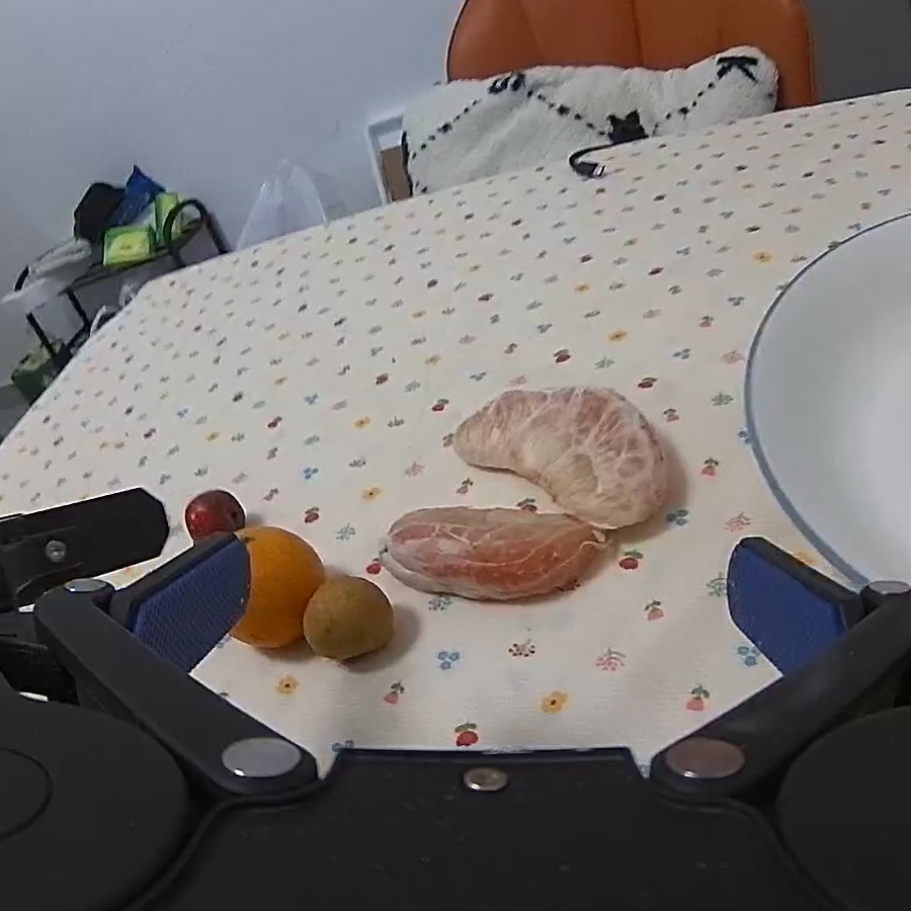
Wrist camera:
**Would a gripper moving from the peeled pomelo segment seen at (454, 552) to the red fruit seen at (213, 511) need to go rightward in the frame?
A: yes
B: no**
B

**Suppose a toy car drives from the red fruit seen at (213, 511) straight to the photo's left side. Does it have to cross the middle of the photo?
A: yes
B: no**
B

